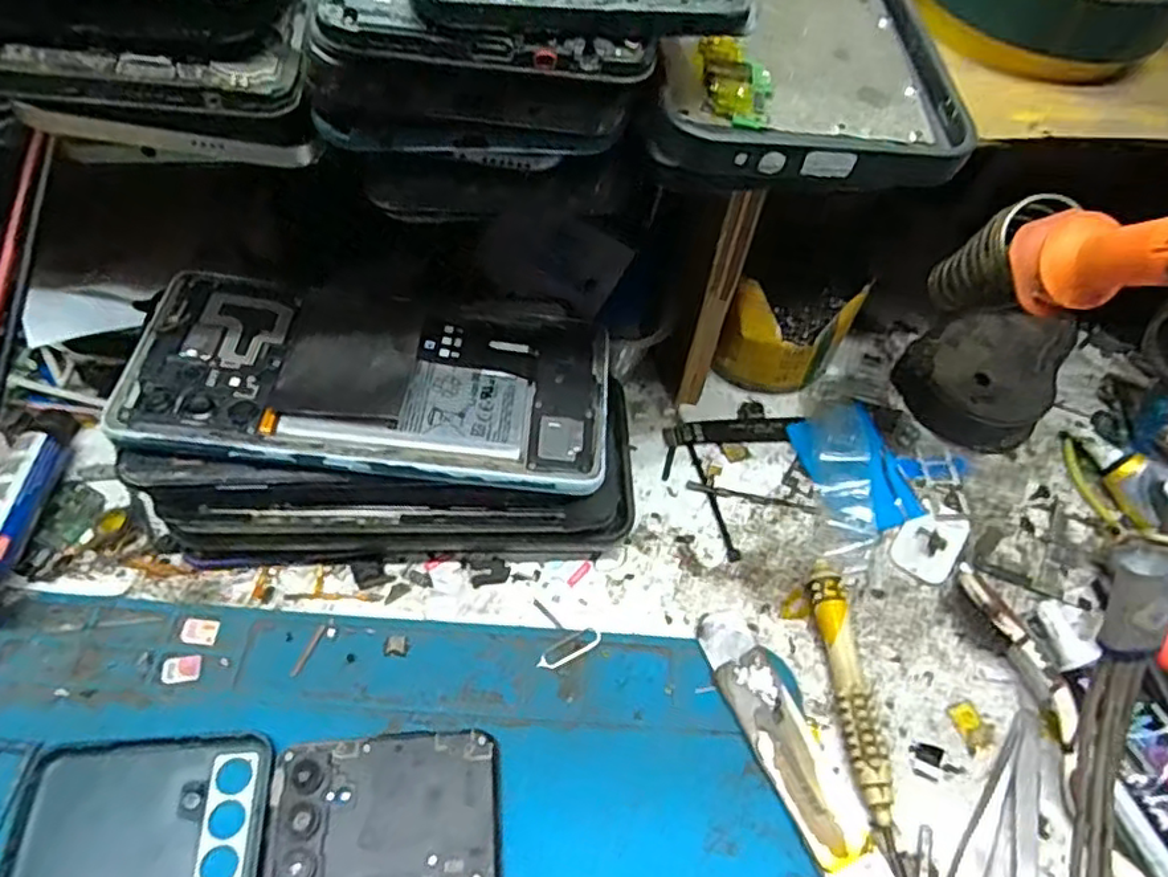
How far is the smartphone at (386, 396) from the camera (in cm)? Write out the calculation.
Opposite edges: (130, 357), (607, 415)
Actual span parallel to the image plane ≈ 16.4 cm
Span in pixels = √((607 - 130)² + (415 - 357)²) = 481 px
Focal length ≈ 760 px
Distance from the camera = focal length · actual span / span in pixels = 760 · 16.4 / 481 = 25.9 cm
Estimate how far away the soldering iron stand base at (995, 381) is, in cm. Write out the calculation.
Opposite edges: (890, 380), (1057, 380)
Actual span parallel to the image plane ≈ 7.9 cm
Span in pixels = 1057 - 890 = 167 px
Distance from the camera = focal length · actual span / span in pixels = 760 · 7.9 / 167 = 36.0 cm
